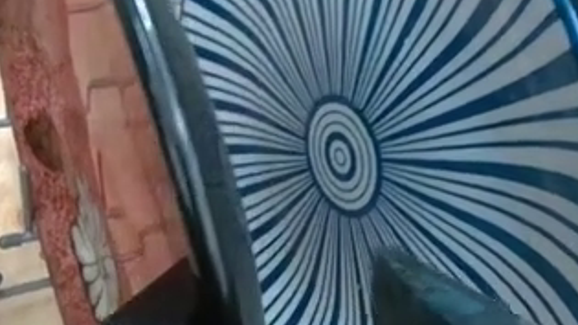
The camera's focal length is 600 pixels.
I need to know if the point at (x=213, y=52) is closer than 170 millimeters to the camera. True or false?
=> False
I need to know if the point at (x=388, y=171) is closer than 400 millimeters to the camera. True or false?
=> True
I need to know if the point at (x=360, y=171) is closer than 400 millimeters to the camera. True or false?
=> True
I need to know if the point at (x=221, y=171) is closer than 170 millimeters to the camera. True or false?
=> True
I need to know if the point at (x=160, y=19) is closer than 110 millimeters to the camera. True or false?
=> True
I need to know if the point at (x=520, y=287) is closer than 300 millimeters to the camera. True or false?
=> True
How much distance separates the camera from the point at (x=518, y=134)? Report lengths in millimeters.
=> About 140 millimeters
